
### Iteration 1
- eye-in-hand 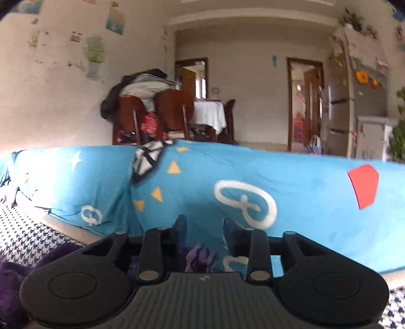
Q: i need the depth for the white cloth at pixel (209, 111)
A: 1.69 meters.
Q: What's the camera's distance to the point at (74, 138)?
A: 1.23 meters.
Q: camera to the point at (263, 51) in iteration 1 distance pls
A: 3.18 meters.

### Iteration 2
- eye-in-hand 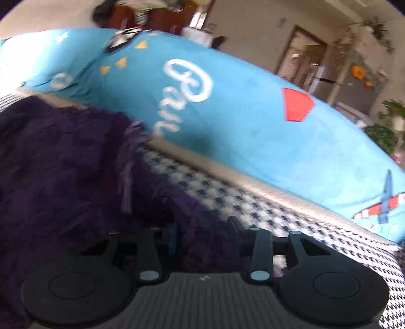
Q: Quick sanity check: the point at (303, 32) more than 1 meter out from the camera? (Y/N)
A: Y.
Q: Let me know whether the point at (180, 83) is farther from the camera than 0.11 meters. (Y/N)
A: Y.
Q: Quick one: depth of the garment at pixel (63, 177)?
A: 0.16 meters.
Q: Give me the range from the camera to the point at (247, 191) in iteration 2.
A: 0.27 meters.
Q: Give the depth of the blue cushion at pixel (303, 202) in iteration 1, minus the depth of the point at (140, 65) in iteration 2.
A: -0.05 meters.
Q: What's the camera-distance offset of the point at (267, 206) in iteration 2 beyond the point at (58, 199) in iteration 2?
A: 0.11 meters.
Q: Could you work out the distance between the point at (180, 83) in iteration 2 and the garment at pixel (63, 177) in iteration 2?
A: 0.21 meters.
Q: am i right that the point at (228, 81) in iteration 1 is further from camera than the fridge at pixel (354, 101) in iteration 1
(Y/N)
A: Y.
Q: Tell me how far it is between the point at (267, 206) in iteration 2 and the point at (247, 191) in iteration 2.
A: 0.04 meters.
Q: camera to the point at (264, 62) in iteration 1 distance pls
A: 3.26 meters.
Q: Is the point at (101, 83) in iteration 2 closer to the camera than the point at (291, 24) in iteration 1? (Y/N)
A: Y.
